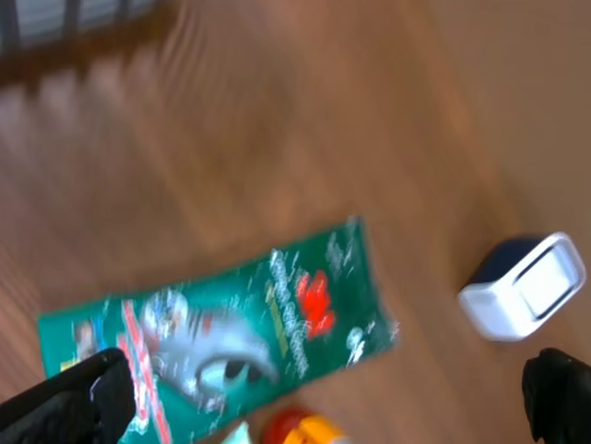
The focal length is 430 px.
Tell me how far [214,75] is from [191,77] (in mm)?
22

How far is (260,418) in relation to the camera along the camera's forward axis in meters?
0.39

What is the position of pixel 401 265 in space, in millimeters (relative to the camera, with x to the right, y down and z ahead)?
(122, 50, 479)

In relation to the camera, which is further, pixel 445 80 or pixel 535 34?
pixel 445 80

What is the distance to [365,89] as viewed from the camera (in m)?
0.48

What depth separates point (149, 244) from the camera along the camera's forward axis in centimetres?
36.1

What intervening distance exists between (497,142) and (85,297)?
502mm

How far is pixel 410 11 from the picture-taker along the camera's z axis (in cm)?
51.9

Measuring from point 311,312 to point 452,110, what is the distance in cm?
33.0

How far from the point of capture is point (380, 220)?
471mm

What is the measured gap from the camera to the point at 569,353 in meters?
0.61

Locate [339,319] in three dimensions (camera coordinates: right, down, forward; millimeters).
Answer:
(45, 96, 419)

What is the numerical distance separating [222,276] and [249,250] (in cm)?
3.7

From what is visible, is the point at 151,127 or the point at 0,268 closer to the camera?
the point at 0,268

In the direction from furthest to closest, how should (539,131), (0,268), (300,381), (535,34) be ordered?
1. (539,131)
2. (535,34)
3. (300,381)
4. (0,268)

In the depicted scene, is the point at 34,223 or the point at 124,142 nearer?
the point at 34,223

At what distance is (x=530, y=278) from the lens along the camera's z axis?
0.47 metres

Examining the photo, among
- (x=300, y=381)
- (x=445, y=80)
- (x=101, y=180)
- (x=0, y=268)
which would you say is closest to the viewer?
(x=0, y=268)

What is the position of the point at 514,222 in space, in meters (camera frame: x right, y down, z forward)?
(0.314, 0.001, 0.578)

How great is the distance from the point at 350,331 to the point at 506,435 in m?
0.31

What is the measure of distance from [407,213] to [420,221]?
2.2 cm

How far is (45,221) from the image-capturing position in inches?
12.97

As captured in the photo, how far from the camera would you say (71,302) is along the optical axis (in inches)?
13.09
